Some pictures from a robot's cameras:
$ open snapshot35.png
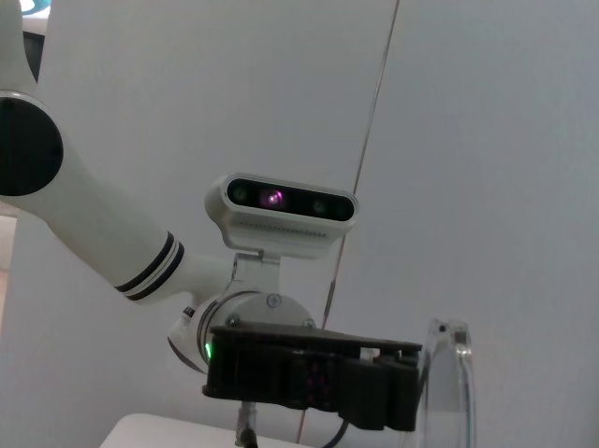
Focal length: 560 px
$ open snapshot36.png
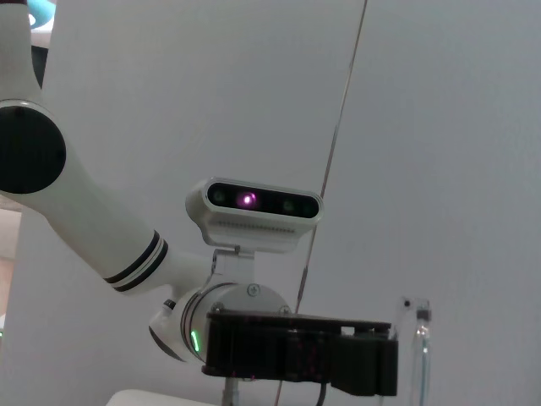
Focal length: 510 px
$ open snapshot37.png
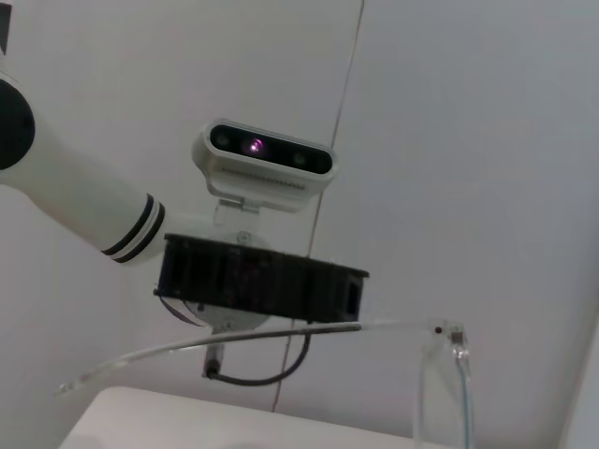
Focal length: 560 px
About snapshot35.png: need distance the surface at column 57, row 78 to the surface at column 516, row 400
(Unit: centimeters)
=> around 68.4cm
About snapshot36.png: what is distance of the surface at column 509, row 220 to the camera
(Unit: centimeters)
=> around 69.7cm
